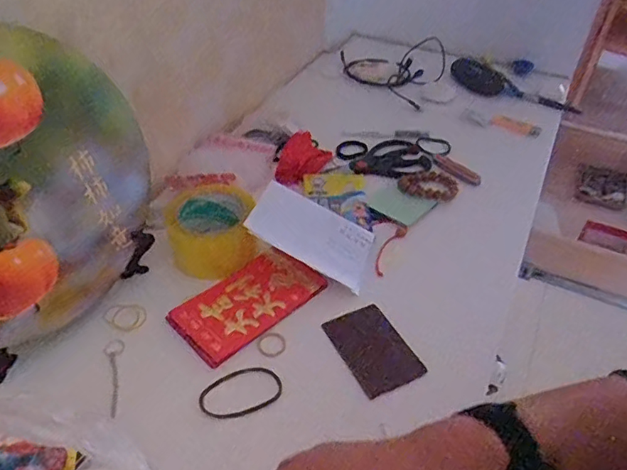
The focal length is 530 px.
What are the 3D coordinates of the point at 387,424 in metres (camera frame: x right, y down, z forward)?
(0.070, 0.181, 0.500)

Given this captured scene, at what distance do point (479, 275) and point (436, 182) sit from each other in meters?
0.185

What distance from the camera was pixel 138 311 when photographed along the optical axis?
591 millimetres

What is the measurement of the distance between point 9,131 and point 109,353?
0.240 meters

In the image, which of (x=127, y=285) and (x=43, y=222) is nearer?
(x=43, y=222)

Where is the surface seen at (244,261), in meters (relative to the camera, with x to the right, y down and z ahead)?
(-0.081, 0.031, 0.618)

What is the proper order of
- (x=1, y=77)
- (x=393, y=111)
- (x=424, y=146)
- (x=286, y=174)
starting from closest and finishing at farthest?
1. (x=1, y=77)
2. (x=286, y=174)
3. (x=424, y=146)
4. (x=393, y=111)

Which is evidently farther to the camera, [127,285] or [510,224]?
[510,224]

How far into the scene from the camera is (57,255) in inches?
20.72

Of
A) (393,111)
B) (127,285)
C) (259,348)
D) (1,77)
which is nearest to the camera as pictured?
(1,77)

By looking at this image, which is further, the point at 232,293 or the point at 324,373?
the point at 232,293

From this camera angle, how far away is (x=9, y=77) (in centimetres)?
45.3

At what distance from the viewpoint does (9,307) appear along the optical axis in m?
0.499

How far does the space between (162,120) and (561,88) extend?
0.786m

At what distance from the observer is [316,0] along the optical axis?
3.254 ft

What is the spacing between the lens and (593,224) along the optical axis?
90.8cm

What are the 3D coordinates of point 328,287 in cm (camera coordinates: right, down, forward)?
(1.8, 6.0, 60.6)

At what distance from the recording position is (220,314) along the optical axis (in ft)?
1.915

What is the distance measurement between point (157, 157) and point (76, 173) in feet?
0.637

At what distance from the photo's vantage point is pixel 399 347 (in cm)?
56.0

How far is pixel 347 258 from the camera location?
2.216 feet

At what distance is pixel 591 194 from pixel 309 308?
2.349 ft

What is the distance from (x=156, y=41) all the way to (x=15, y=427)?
46.9 centimetres
